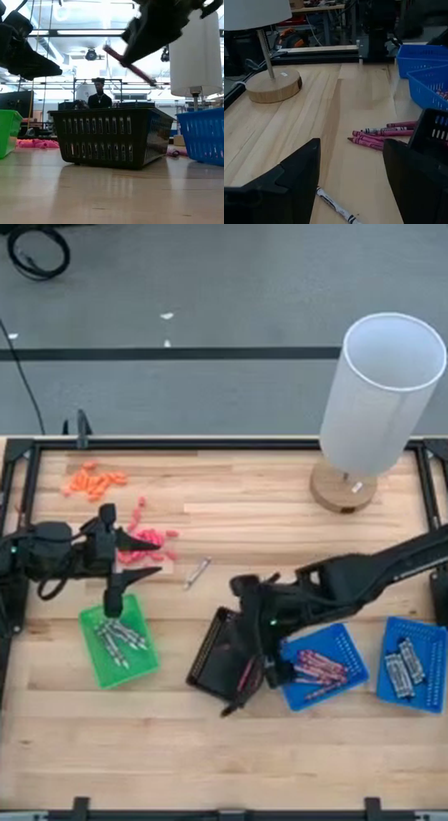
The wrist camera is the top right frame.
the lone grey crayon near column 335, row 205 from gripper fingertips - 6.7in
